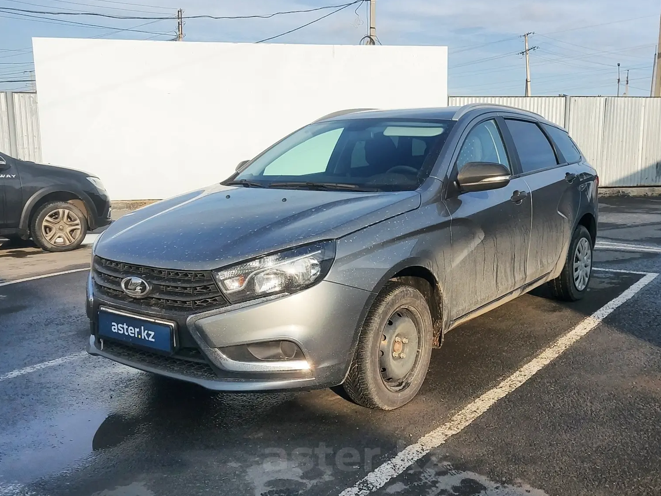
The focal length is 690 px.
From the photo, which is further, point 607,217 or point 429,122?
point 607,217

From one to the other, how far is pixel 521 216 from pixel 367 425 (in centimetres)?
208

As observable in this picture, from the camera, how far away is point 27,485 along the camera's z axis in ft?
10.5

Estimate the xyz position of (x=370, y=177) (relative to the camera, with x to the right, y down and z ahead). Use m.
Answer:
(0.26, -0.45, 4.40)

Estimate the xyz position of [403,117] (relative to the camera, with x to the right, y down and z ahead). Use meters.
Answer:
(0.54, -0.95, 4.99)

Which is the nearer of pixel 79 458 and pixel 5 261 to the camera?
pixel 79 458

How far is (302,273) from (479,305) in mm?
1680

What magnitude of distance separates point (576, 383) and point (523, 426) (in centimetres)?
82

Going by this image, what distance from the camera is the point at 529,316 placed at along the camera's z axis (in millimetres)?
5903

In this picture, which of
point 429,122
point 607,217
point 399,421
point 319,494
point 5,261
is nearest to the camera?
point 319,494

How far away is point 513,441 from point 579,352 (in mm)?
1657

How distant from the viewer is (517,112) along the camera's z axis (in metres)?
5.57

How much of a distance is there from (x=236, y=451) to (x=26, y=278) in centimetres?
533

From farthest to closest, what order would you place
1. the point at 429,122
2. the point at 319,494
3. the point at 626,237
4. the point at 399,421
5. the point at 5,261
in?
the point at 626,237, the point at 5,261, the point at 429,122, the point at 399,421, the point at 319,494

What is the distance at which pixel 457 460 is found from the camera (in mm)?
3326

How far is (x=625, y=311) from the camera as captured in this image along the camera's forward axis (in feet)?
19.7

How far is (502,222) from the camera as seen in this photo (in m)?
4.70

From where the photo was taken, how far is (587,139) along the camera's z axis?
63.4 feet

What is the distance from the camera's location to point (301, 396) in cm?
417

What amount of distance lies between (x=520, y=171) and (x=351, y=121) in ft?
4.39

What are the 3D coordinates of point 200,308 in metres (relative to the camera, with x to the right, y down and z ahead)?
(-0.64, 0.30, 3.39)

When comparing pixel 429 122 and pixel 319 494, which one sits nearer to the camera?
pixel 319 494

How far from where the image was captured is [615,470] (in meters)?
3.19
